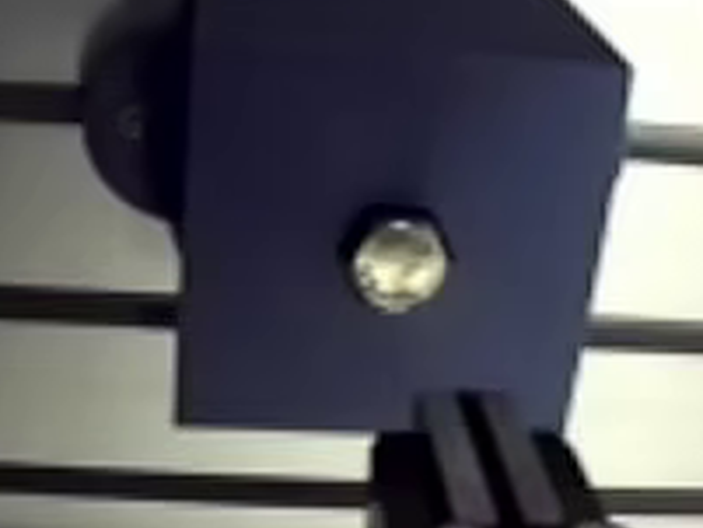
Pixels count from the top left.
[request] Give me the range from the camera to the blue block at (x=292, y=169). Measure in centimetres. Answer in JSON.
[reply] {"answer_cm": 22.5}
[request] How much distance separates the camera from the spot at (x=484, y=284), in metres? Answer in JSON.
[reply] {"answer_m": 0.238}
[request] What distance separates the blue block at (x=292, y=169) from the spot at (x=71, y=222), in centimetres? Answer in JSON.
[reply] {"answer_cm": 9.3}
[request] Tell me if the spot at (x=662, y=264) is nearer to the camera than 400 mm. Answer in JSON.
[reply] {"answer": true}
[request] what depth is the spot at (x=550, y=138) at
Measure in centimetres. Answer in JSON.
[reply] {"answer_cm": 22.7}
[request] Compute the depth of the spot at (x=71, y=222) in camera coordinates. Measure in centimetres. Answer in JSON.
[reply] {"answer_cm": 30.1}
